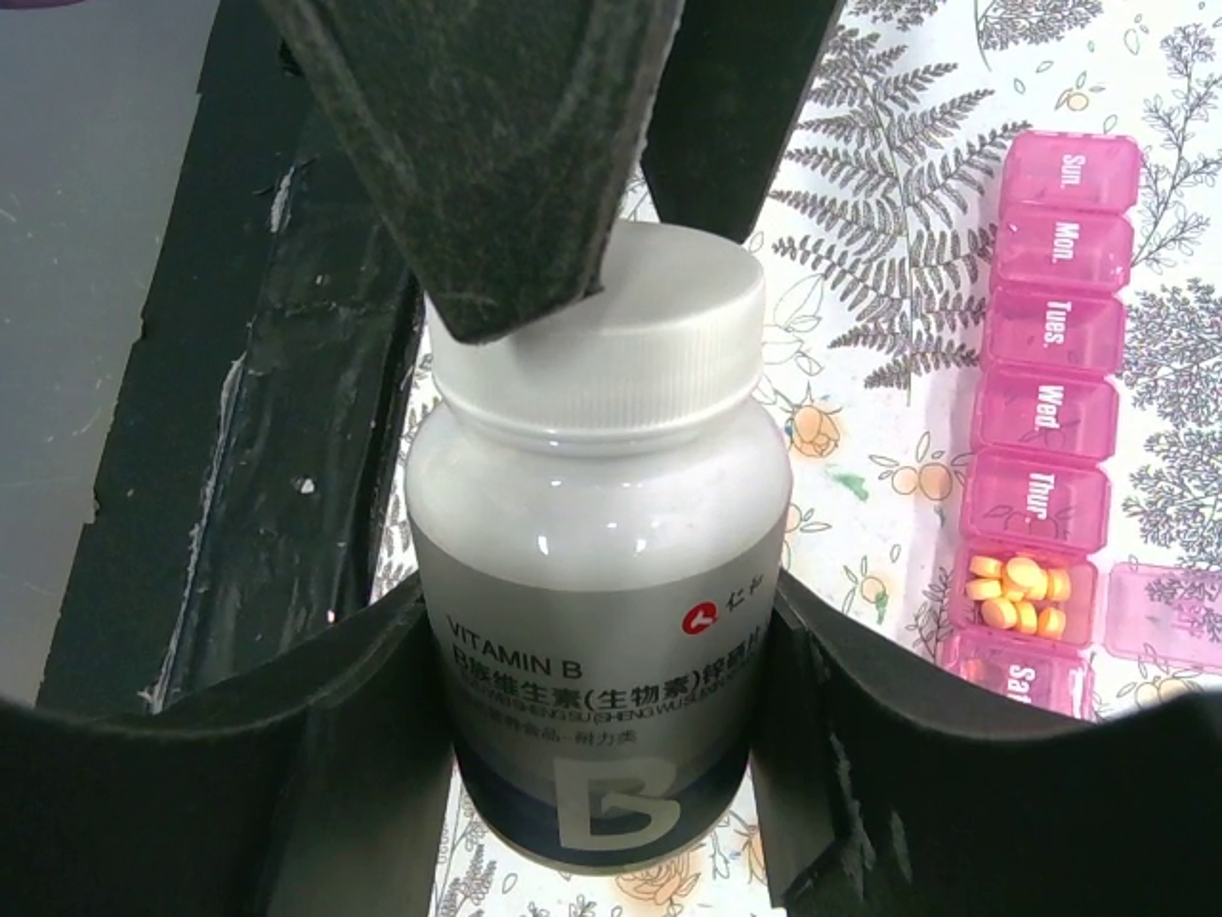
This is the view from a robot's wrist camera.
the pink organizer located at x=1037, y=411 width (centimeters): 3
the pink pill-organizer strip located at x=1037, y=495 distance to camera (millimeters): 226
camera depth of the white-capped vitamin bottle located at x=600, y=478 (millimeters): 79
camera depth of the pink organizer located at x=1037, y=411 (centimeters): 23
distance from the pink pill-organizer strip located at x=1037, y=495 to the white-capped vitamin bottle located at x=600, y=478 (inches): 8
